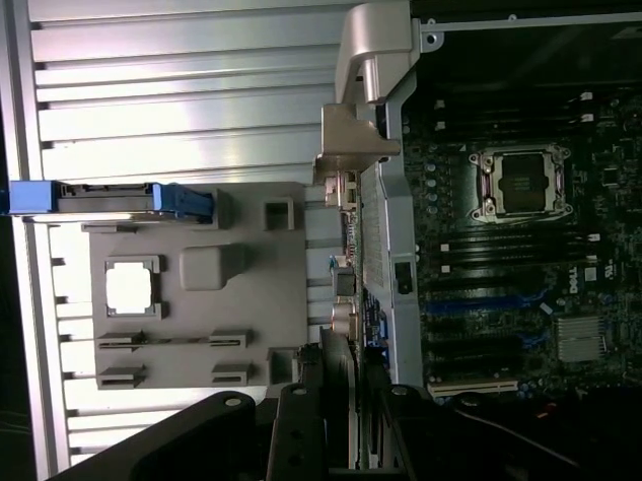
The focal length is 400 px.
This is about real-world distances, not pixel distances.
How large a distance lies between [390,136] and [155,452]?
0.223 metres

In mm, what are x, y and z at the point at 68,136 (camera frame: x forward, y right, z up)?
(409, -261, 107)

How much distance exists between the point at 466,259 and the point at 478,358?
0.333ft

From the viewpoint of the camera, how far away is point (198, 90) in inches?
16.07

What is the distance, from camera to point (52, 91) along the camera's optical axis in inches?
16.06

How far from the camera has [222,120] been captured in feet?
1.342

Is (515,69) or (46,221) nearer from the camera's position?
(46,221)

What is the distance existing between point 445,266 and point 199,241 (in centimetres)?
24.6

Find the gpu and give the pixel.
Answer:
(346,281)

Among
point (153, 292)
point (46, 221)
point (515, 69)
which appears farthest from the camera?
point (153, 292)

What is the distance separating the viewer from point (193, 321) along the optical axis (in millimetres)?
406

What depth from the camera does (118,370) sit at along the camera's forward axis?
393 mm

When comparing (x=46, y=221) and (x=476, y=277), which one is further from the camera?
(x=476, y=277)

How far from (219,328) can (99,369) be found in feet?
0.432

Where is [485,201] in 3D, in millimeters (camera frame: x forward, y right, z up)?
(392, 161, 38)

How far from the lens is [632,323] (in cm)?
40.1

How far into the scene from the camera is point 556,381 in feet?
1.315

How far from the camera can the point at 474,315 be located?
39.7cm
